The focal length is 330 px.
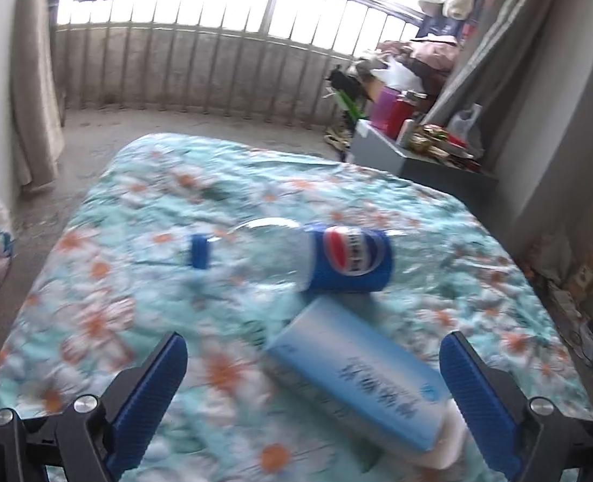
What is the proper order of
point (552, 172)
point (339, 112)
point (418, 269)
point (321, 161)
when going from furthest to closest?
point (339, 112) → point (552, 172) → point (321, 161) → point (418, 269)

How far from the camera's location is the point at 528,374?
0.262 metres

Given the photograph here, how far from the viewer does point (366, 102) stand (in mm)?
1526

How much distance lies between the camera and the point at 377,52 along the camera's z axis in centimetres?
153.5

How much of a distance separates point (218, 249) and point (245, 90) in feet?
6.643

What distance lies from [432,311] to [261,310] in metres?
0.174

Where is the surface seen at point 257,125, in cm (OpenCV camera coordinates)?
(-25.8, -75.7, 208.4)

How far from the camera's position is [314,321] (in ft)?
0.751

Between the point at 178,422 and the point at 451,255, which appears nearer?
the point at 178,422

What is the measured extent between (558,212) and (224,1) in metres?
2.224

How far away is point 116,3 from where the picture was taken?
1.457m

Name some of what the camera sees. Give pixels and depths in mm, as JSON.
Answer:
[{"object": "floral bedspread", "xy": [148, 220], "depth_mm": 316}]

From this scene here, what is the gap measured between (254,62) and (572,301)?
2.264 metres

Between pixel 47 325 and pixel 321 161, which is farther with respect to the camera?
pixel 321 161

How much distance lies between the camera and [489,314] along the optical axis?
322 mm

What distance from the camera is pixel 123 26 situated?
5.156 feet

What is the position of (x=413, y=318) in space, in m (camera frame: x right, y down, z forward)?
(0.111, 0.074, 0.297)

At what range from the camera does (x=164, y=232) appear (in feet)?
1.012
